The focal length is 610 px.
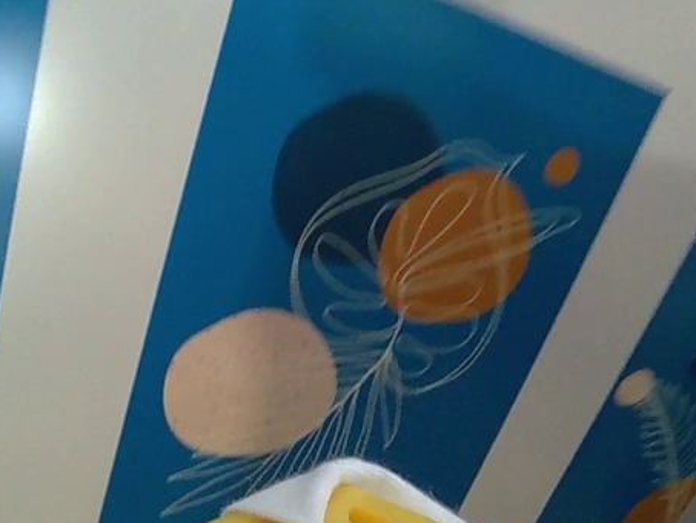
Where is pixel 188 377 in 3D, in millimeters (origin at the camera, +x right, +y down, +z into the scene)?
(-151, 110, 559)

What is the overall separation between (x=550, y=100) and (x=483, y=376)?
0.951 feet

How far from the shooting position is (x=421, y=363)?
63.3 centimetres

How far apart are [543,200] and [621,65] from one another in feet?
0.451

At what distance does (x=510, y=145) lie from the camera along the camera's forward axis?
0.570 m

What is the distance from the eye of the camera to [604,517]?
0.820 metres

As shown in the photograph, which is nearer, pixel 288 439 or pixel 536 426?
pixel 288 439

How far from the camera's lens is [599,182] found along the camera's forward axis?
2.017 ft

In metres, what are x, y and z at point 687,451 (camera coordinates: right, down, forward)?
(0.454, 0.255, 0.818)

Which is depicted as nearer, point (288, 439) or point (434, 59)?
point (434, 59)

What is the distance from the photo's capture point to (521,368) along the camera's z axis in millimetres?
676

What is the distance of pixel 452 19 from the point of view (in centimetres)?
51.2

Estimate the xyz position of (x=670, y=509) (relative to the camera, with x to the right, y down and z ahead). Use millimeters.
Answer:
(455, 351, 857)

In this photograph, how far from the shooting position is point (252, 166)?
19.93 inches

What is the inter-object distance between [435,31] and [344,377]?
0.331 meters

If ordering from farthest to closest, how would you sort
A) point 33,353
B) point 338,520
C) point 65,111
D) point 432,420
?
point 432,420, point 33,353, point 65,111, point 338,520

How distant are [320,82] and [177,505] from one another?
44.3cm

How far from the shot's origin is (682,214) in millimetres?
662

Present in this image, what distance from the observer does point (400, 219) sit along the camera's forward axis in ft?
1.852

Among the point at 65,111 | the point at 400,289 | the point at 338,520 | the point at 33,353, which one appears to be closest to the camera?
the point at 338,520

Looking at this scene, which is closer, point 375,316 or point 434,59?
point 434,59

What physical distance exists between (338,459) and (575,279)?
31.7 centimetres

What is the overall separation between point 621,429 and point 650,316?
15.9cm
